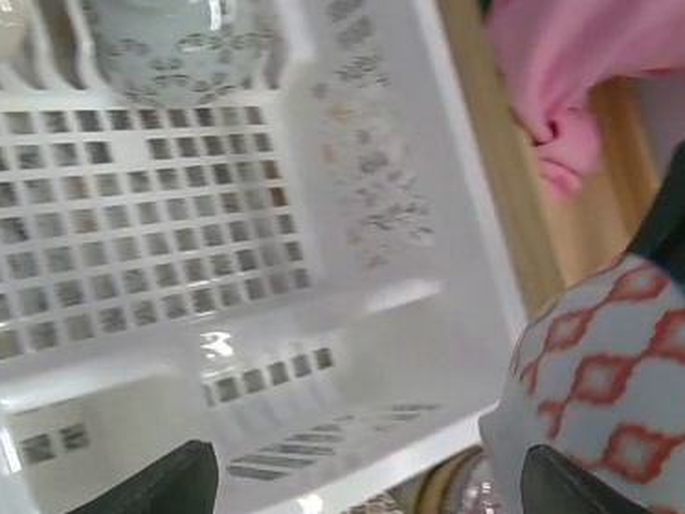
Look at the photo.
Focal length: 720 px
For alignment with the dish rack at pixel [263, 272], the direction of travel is left.
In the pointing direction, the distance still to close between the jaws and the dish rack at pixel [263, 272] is 274 millimeters.
